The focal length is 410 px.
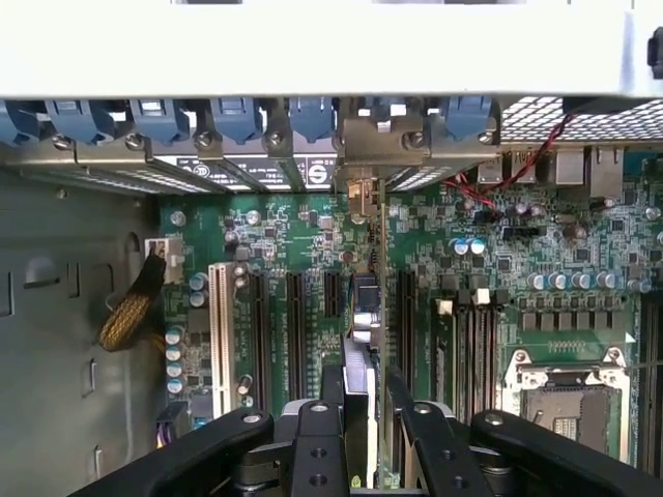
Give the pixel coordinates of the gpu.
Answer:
(380,258)

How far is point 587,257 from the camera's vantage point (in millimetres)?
232

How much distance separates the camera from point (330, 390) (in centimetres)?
12.6

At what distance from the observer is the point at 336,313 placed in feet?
0.734

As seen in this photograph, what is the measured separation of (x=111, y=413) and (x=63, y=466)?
34 mm

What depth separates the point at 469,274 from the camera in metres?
0.230

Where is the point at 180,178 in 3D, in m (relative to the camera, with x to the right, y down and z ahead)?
(-0.059, -0.029, 0.160)

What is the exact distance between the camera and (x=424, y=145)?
119 millimetres

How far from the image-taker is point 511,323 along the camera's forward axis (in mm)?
234

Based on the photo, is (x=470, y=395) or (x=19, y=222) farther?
(x=470, y=395)

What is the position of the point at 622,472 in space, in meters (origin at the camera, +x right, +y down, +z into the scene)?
(0.057, 0.043, 0.079)

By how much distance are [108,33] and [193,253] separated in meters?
0.164

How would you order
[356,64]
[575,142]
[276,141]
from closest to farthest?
[356,64] < [276,141] < [575,142]

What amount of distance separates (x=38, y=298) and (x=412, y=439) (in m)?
0.133

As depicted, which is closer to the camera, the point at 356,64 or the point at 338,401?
the point at 356,64

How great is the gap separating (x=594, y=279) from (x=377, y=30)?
0.220 metres

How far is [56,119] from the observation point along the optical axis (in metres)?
0.103

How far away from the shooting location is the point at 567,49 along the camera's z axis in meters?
0.076
